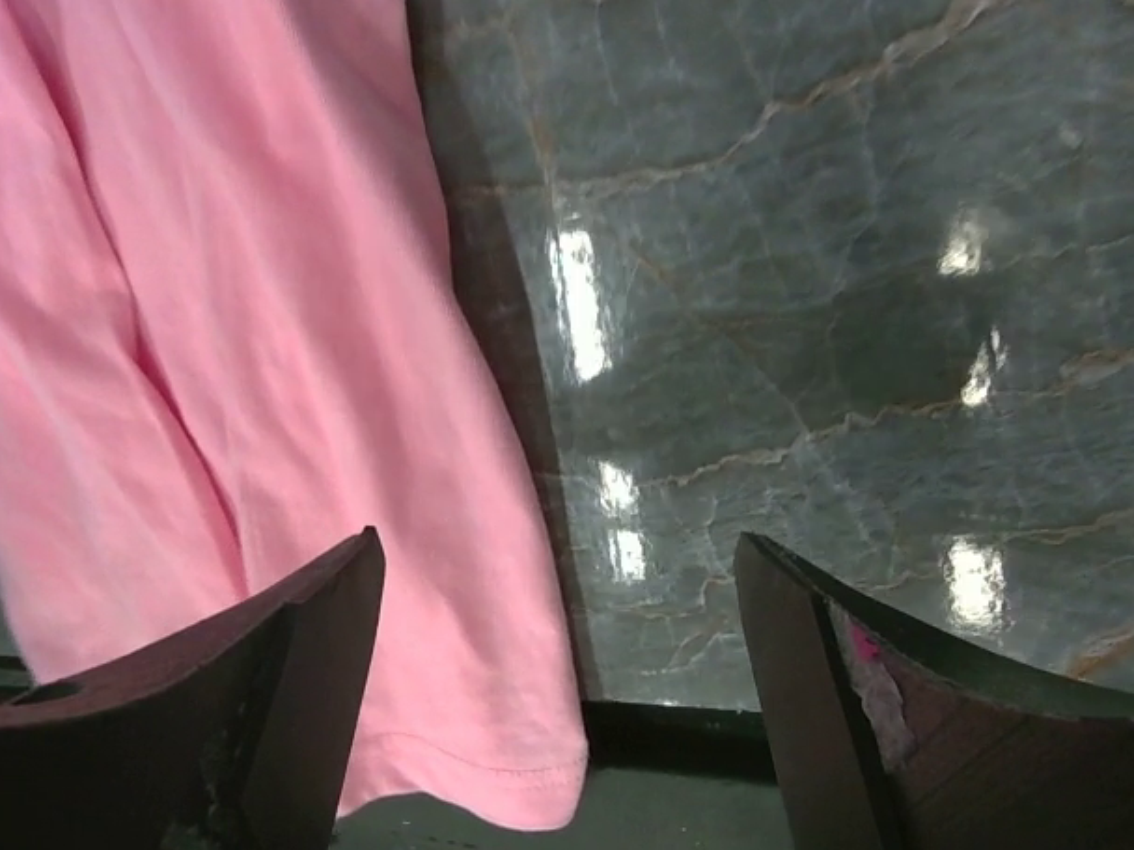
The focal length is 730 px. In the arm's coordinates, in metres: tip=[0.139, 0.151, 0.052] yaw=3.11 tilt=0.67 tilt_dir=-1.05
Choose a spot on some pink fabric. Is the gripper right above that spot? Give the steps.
Pink fabric: at (232, 373)
Going straight down, the gripper lands at: (620, 484)
Gap right in the image ≈ -0.106 m
Gap up in the image ≈ 0.025 m
Image right, in the arm's axes = (cos(yaw), sin(yaw)) = (cos(3.11), sin(3.11)) = (-1.000, 0.032)
Image up, in the arm's axes = (-sin(yaw), cos(yaw)) = (-0.032, -1.000)
Move = gap right × image right + gap up × image up = -0.106 × (-1.000, 0.032) + 0.025 × (-0.032, -1.000) = (0.105, -0.028) m
Target = tip + move = (0.139, 0.151) + (0.105, -0.028) = (0.244, 0.123) m
Distance to move = √(0.105² + (-0.028)²) = 0.109 m
Lined up (within 0.02 m)? 0.109 ≥ 0.02, so no
